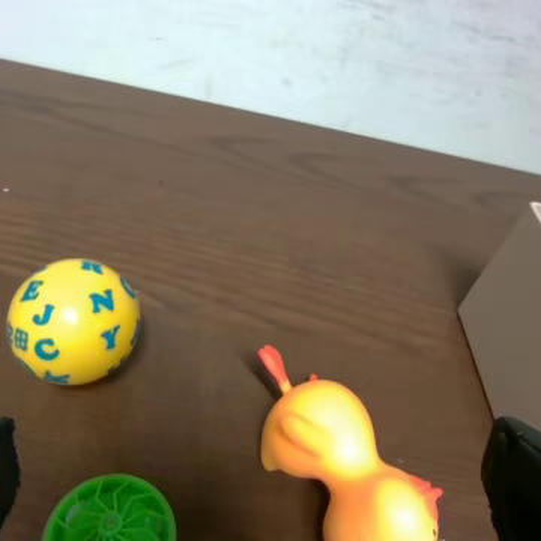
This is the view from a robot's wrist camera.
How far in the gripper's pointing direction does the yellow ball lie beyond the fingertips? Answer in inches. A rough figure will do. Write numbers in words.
five inches
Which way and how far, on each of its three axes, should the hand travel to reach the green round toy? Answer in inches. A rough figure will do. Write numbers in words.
left two inches, down four inches and forward three inches
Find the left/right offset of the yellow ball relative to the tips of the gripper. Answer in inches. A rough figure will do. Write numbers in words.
left three inches
